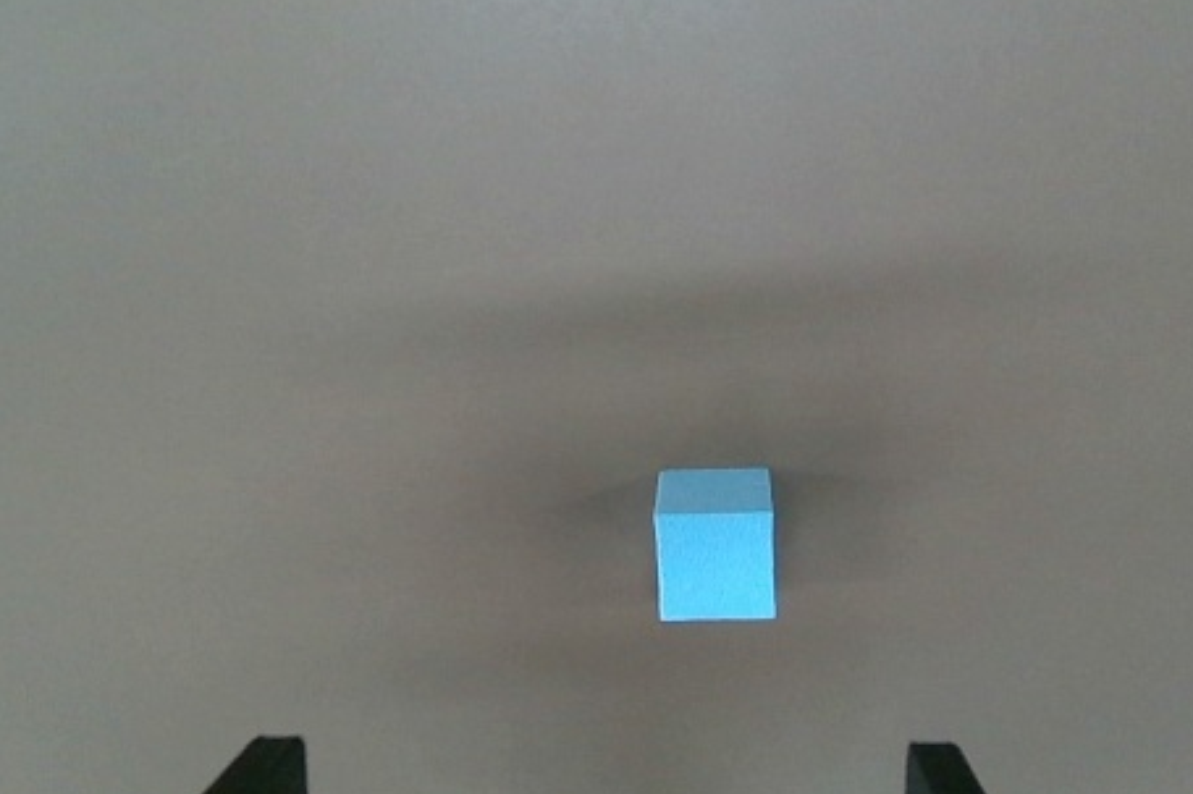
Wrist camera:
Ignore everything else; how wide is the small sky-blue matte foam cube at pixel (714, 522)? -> 5.8 centimeters.
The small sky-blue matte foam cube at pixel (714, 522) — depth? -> 50.4 centimeters.
